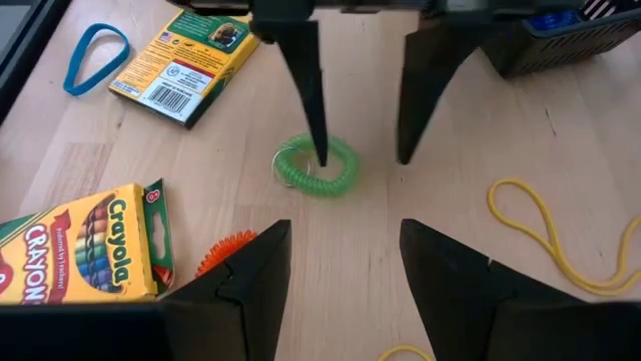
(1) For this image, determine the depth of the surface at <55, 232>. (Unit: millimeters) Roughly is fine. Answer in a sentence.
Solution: Measured from the camera, the surface at <55, 232> is 188 millimeters away.
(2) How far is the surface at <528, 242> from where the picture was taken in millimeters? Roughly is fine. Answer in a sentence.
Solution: Measured from the camera, the surface at <528, 242> is 186 millimeters away.
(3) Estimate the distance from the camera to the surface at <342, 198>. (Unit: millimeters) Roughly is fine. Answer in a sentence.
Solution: The surface at <342, 198> sits 202 millimeters from the camera.
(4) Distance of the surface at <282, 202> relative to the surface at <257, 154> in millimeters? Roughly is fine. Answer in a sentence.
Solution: Going straight from the surface at <257, 154> to the surface at <282, 202> covers 39 millimeters.
